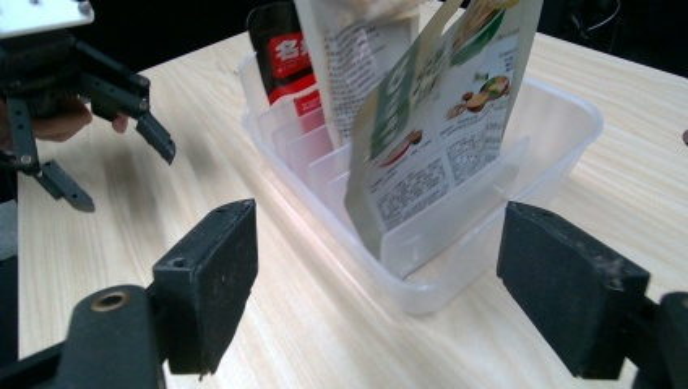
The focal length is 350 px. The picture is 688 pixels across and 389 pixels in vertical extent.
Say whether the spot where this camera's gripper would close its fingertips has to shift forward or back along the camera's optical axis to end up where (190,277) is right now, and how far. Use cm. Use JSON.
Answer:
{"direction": "back", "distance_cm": 5.0}

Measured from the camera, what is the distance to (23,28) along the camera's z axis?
21.0 centimetres

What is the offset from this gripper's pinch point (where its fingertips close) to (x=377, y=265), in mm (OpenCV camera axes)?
(9, 31, 76)

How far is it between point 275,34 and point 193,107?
238mm

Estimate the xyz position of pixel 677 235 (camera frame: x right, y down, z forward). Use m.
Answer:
(0.226, 0.028, 0.237)

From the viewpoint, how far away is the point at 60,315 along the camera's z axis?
0.823ft

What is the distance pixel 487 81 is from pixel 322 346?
178 mm

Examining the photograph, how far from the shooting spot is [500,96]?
0.624 ft

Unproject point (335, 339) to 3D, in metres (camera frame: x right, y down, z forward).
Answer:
(-0.005, 0.089, 0.217)

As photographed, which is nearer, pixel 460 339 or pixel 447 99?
pixel 447 99

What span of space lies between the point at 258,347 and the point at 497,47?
215 millimetres

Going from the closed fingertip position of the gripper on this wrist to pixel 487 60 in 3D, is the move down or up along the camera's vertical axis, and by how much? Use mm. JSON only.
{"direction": "up", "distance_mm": 72}

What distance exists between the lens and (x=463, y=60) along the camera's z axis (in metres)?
0.17

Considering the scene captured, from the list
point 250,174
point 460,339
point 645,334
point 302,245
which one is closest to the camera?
point 645,334

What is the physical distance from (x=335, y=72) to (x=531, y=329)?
0.19m

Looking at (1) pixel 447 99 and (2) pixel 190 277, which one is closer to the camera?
(2) pixel 190 277

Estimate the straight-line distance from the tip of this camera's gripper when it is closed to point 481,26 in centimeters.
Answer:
10.8

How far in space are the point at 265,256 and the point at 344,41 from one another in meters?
0.16

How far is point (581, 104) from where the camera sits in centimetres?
20.1

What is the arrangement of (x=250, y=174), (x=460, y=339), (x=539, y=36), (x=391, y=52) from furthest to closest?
(x=539, y=36)
(x=250, y=174)
(x=391, y=52)
(x=460, y=339)

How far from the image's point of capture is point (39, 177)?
23.4cm

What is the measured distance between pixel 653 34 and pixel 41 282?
1.76 metres

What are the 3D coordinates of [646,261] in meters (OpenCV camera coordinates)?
(0.197, 0.044, 0.227)

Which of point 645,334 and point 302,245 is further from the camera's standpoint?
point 302,245

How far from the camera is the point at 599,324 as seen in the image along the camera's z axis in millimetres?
66

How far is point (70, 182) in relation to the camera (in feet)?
0.77

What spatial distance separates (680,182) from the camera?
265 mm
